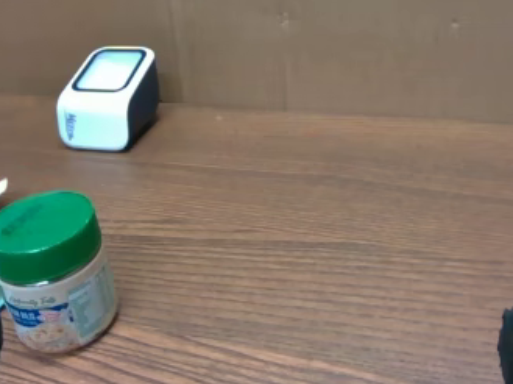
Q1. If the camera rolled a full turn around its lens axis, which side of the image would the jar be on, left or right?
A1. left

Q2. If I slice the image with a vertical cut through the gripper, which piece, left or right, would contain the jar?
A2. left

